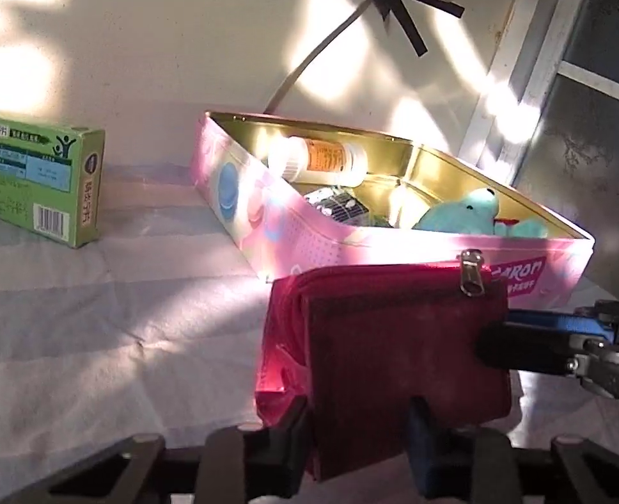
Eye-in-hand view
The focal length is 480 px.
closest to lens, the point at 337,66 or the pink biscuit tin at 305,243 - the pink biscuit tin at 305,243
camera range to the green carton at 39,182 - 298 millimeters
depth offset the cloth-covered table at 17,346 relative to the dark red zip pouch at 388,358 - 67 millimeters
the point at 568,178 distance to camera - 659 millimeters
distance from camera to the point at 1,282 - 252 millimeters
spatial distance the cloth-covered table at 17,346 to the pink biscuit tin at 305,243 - 171 millimeters
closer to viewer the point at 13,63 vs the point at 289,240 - the point at 289,240
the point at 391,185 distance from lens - 640 millimeters
